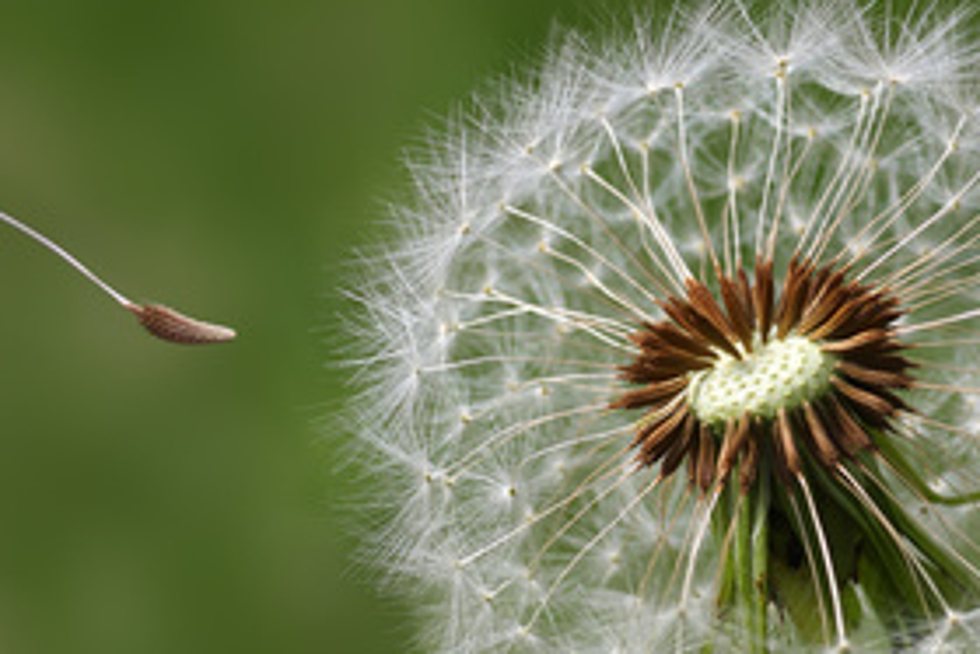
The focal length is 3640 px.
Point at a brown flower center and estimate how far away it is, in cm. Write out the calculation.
Location: (764, 375)
Edge pixels: (614, 407), (901, 340)
Size in pixels = sqrt((901 - 614)^2 + (407 - 340)^2) = 295 px
Actual size ≈ 1.5 cm
Distance from the camera = focal length * actual size / size in pixels = 3640 * 1.5 / 295 = 18.5 cm
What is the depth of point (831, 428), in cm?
18.4
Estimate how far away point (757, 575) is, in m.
0.184
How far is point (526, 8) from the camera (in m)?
0.263
